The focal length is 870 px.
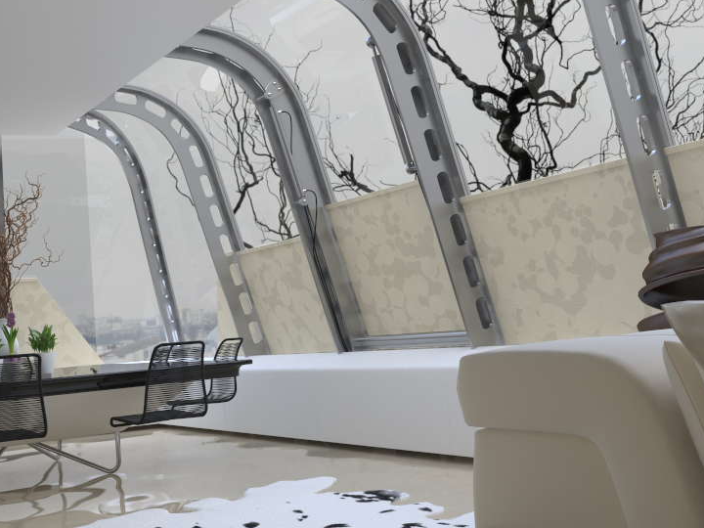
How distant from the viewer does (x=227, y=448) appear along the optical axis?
722 cm

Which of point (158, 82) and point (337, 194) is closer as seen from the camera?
point (337, 194)

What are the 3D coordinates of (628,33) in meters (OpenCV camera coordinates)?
(1.44, -1.20, 4.59)

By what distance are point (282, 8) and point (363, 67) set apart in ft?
2.33

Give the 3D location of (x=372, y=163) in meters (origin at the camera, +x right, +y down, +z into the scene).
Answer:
(0.15, -0.75, 6.50)

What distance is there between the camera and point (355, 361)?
6.62 m

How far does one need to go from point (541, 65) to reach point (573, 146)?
1.67 feet

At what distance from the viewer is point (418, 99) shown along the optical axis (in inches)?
231

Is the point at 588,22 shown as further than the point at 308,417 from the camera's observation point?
No

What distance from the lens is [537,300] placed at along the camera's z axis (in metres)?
5.59

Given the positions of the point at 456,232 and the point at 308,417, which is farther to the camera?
the point at 308,417

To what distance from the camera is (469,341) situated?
19.1 ft

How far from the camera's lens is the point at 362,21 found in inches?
218

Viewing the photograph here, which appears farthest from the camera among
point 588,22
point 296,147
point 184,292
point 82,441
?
point 184,292

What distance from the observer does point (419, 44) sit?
5742 mm

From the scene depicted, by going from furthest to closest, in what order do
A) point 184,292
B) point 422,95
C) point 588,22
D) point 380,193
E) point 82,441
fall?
point 184,292 > point 82,441 > point 380,193 > point 422,95 > point 588,22

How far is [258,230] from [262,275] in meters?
0.42

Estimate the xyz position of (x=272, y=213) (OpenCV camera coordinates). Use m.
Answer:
(-0.71, -0.45, 7.74)

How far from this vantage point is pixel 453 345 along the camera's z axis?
6.21m

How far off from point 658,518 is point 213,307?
7.85 meters

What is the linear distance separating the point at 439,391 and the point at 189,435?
3.56 m

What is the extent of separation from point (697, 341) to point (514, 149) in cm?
414

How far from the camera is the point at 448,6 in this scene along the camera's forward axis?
5439 mm
